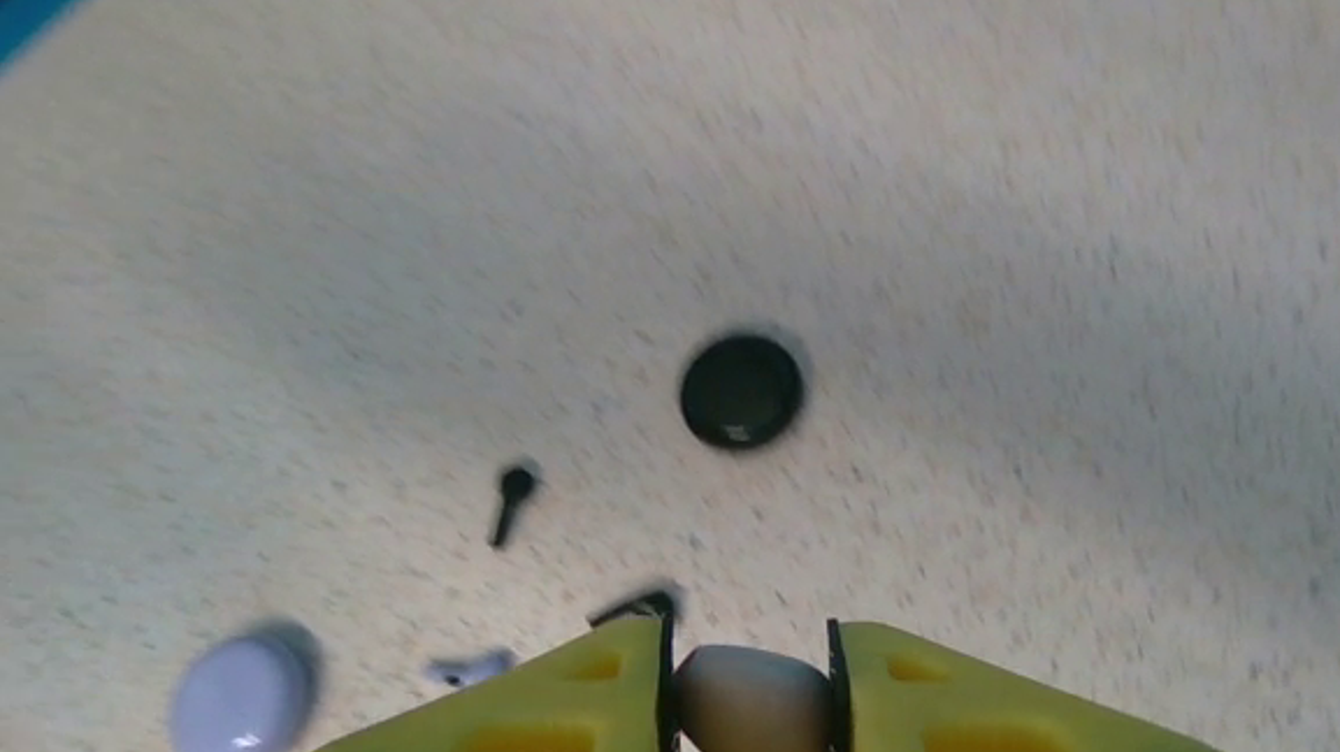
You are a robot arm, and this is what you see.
From where the picture was taken, the pale pink earbud @ (751,722) is about 83 mm away.
The depth of the black disc case @ (741,391) is 349 mm.
The lavender case @ (240,699) lies at roughly 329 mm from the camera.
Side to side, the width of the black disc case @ (741,391) is about 48 mm.
